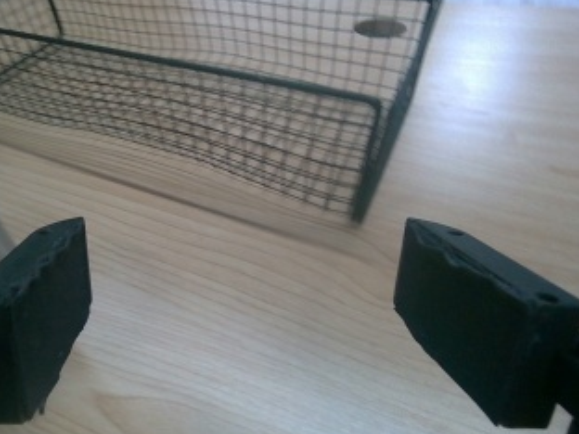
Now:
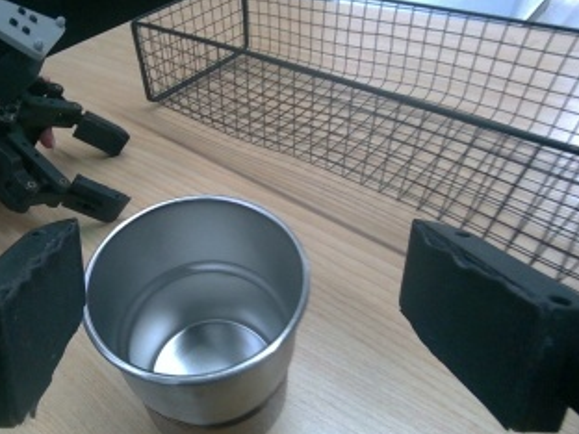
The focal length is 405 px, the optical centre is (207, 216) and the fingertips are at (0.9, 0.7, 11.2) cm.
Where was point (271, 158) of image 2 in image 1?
[75, 137]
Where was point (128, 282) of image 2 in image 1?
out of view
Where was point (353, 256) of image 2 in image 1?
[139, 213]
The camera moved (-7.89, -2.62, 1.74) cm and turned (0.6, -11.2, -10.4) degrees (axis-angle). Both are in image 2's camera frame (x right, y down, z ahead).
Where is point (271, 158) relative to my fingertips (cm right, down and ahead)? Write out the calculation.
Match in image 1: (75, 137)
Lens distortion: small
Corrected for the turn = (75, 137) rotated by (-0.6, 11.2, 10.4) degrees = (173, 130)
Disparity in x = 173 - 271 = -98 px
Pixels from centre = 173 - 207 = -34 px
Depth = (focal length * move right - pixels from centre * move ahead) / disparity = (405 * (-7.89) - (-34) * 1.74) / (-98) = (-3195.45 - (-59.16)) / (-98) = -3136.29 / (-98) = 32.0 cm
Right of the camera = (x - centre x) * depth / focal length = (271 - 207) * 32.0 / 405 = 5.1 cm
Down from the camera = (y - centre y) * depth / focal length = (158 - 216) * 32.0 / 405 = -4.6 cm
From the fingertips = (right, down, depth) - fingertips = (5.1, -4.6, 32.0) - (0.9, 0.7, 11.2) = (4.2, -5.3, 20.8) cm
Between the fingers? no
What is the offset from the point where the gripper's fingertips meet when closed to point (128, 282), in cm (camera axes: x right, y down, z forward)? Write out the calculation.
Match in image 1: out of view, so can't triangulate
Depth by eye: about 17.2 cm
Right of the camera = (x - centre x) * depth / focal length = (128 - 207) * 17.2 / 405 = -3.4 cm
Down from the camera = (y - centre y) * depth / focal length = (282 - 216) * 17.2 / 405 = 2.8 cm
From the fingertips = (right, down, depth) - fingertips = (-3.4, 2.8, 17.2) - (0.9, 0.7, 11.2) = (-4.3, 2.1, 6.0) cm
Between the fingers? no
